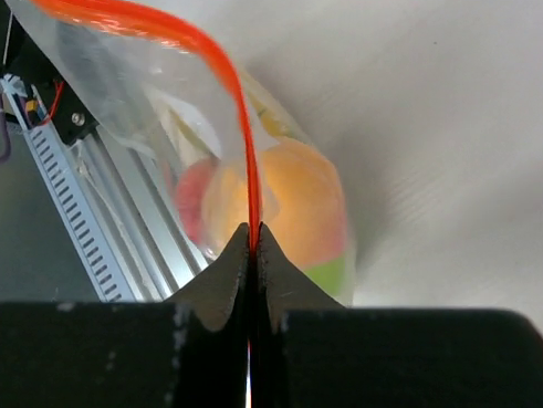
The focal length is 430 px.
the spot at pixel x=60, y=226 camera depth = 46 centimetres
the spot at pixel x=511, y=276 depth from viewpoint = 32 centimetres
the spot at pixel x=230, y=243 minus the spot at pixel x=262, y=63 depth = -26 centimetres
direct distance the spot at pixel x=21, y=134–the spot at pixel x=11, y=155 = 3 centimetres
